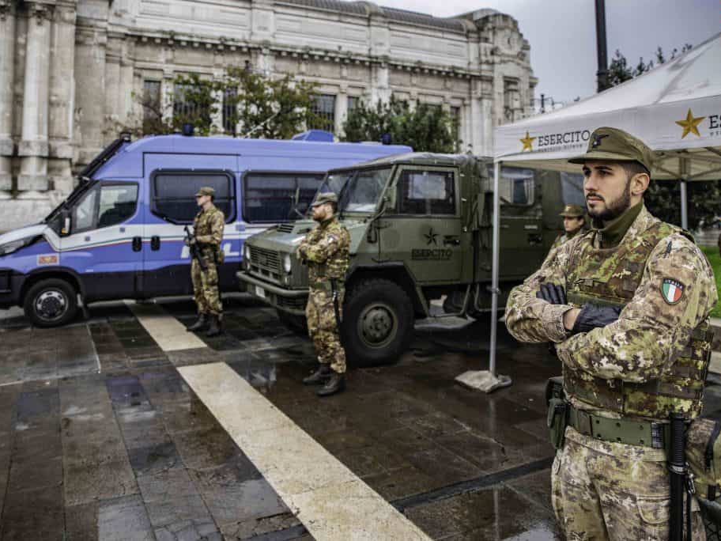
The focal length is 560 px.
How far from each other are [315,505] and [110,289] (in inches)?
278

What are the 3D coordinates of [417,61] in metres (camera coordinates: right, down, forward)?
(3.69, -13.64, 36.50)

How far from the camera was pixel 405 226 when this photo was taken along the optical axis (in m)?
6.54

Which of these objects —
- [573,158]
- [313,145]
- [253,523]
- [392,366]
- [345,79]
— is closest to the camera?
[573,158]

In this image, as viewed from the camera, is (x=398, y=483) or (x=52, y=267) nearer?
(x=398, y=483)

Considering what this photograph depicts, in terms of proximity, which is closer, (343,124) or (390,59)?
(343,124)

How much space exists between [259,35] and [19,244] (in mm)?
26685

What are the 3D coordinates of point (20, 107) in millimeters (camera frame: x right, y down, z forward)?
(-14448, -6914, 23970)

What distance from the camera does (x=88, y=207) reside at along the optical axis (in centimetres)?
895

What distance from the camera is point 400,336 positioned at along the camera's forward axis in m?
6.55

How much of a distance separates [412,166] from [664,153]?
2.67m

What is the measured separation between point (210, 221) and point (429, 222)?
313cm

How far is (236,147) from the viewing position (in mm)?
9926

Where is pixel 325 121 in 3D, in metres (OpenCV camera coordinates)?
(-1.52, -6.45, 24.26)

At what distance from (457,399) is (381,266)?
177 cm

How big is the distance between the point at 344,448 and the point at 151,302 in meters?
8.35

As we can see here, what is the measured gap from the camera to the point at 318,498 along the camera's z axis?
11.2 feet

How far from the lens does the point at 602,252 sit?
6.67 feet

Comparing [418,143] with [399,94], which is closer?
[418,143]

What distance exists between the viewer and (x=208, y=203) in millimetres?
7917

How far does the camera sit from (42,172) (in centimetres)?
2380

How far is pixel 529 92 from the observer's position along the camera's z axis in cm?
4227

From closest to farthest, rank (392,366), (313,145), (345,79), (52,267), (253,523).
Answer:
1. (253,523)
2. (392,366)
3. (52,267)
4. (313,145)
5. (345,79)
